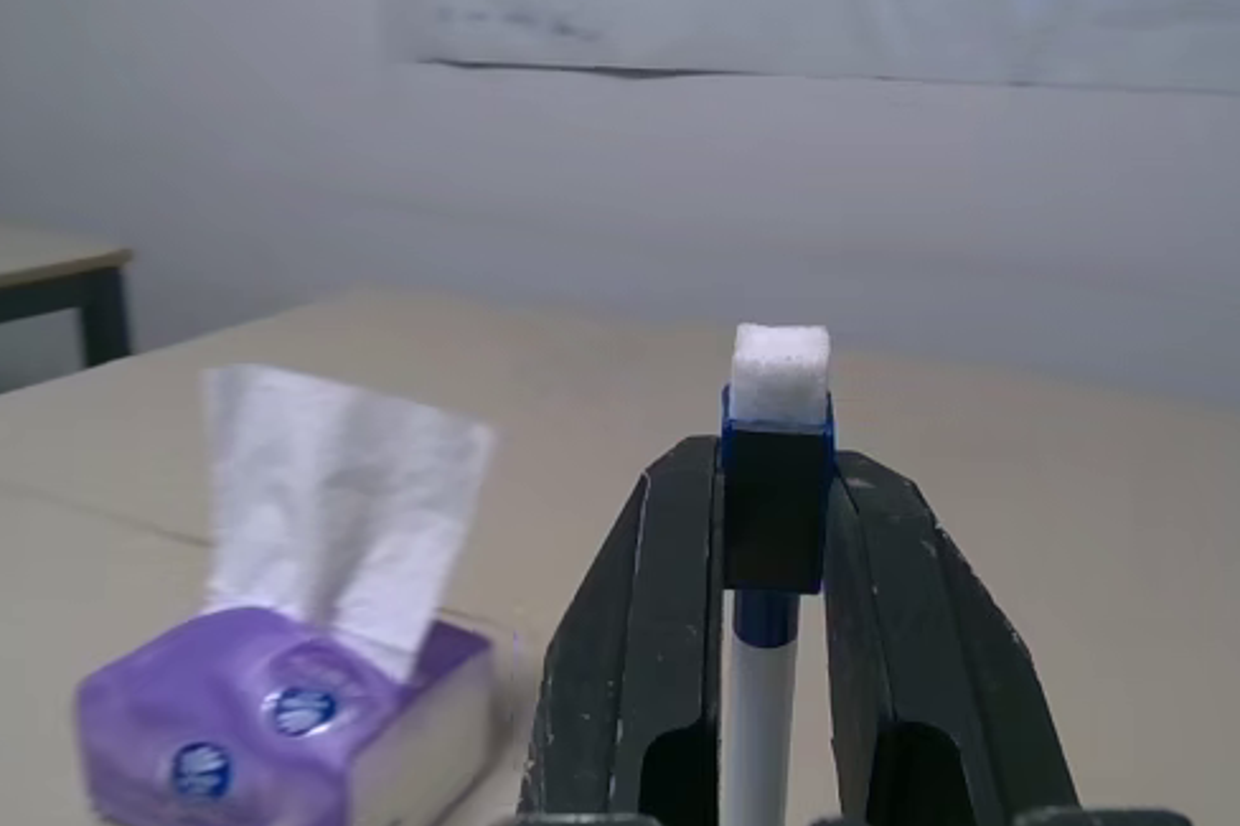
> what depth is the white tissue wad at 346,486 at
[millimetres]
364 mm
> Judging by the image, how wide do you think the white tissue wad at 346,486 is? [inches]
3.8 in
